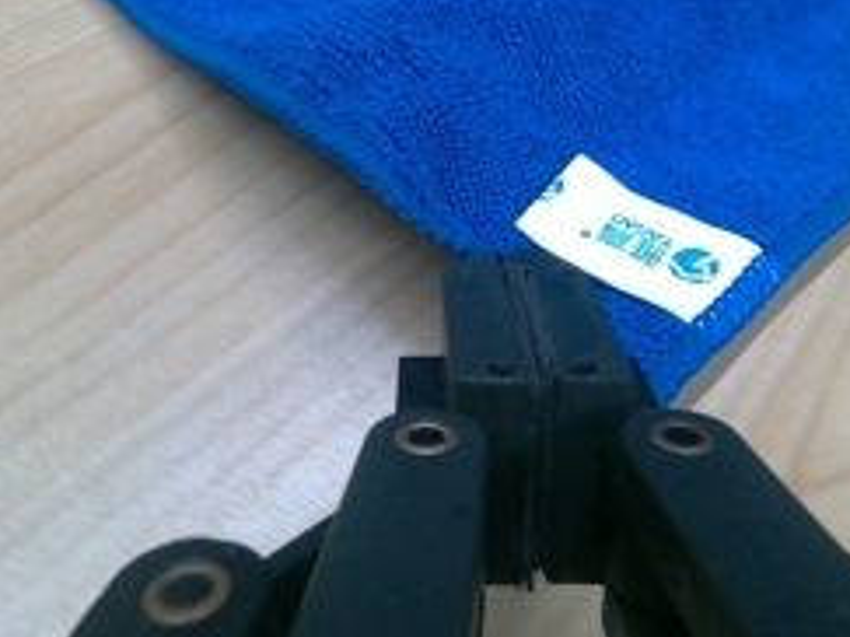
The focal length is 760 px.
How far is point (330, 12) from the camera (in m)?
0.142
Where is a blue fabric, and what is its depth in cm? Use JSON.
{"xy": [732, 19], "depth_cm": 16.0}
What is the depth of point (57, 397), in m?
0.119
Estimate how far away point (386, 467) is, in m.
0.068
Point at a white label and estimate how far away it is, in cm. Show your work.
Location: (669, 260)
Edge pixels: (544, 193), (724, 286)
Apparent span = sqrt((724 - 544)**2 + (286 - 193)**2) = 203 px
Real span ~ 3.3 cm
Distance from the camera = focal length * real span / apparent span = 760 * 3.3 / 203 = 12.4 cm
